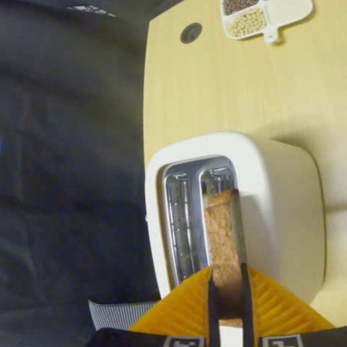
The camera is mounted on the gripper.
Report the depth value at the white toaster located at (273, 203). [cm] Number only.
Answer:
15.0
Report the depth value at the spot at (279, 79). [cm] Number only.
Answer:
30.8
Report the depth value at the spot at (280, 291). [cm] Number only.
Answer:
10.1
